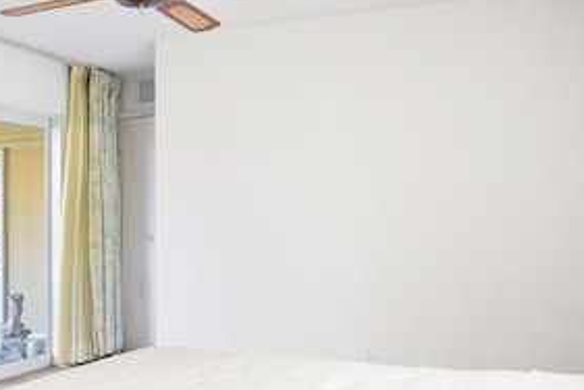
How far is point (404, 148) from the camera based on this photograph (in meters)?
4.76

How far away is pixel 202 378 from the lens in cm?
243

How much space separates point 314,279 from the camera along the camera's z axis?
481 centimetres

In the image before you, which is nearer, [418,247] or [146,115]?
[418,247]

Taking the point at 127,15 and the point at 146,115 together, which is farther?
the point at 146,115

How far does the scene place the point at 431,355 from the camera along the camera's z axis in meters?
4.57

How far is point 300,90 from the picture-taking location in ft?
16.2

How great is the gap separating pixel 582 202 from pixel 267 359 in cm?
252

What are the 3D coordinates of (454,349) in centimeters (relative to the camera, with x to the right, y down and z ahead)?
(98, 96, 456)

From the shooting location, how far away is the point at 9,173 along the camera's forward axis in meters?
5.36

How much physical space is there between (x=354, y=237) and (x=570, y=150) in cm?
133

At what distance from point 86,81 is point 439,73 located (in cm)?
284

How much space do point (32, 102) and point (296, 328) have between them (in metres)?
2.65

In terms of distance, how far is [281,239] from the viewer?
4.89 m

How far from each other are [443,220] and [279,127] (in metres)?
1.23

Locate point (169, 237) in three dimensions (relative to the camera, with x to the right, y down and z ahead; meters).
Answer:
(-0.89, 0.31, 5.09)

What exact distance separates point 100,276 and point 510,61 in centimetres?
342

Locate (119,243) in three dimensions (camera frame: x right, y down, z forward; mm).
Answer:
(-1495, 421, 6024)

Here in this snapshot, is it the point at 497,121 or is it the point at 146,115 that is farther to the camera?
the point at 146,115

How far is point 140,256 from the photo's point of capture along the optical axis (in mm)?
6208

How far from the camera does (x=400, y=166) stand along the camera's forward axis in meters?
4.76
